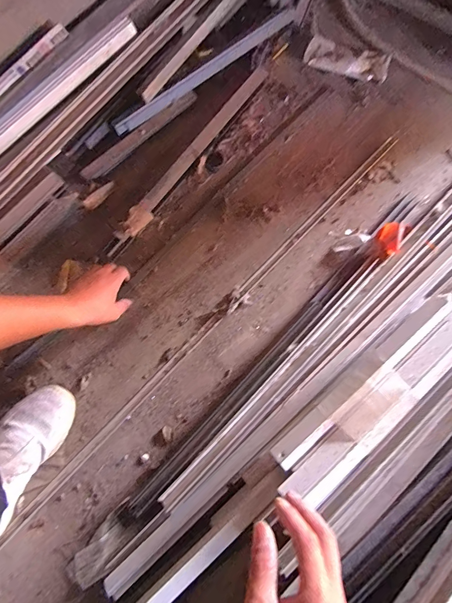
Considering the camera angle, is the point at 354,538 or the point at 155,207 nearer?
the point at 354,538

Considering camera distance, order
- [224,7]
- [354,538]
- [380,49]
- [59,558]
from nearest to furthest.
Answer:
1. [354,538]
2. [59,558]
3. [224,7]
4. [380,49]

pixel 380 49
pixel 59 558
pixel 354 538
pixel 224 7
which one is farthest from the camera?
pixel 380 49

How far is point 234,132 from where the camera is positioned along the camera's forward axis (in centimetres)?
76.1

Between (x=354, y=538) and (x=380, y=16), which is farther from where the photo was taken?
(x=380, y=16)

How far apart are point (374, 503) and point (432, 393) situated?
0.186 m

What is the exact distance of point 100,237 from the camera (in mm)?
742

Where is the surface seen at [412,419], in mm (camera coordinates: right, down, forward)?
(284, 179, 545)

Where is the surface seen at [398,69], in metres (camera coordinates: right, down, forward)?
(0.399, -0.537, 0.828)

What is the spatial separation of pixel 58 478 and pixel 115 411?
0.148m

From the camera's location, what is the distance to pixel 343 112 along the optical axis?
801mm

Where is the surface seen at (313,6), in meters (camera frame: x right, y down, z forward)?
(0.203, -0.686, 0.832)

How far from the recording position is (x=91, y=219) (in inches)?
28.46

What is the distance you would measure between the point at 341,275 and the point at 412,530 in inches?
16.98

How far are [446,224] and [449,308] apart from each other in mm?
243

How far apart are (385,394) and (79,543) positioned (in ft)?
1.873

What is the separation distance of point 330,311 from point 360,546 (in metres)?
0.370

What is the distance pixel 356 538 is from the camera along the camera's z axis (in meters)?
0.515

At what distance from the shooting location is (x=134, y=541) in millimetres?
586

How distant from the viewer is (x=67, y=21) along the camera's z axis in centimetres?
59.9

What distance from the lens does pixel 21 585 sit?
0.599 metres

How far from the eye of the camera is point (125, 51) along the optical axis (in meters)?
0.651

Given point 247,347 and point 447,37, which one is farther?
point 447,37
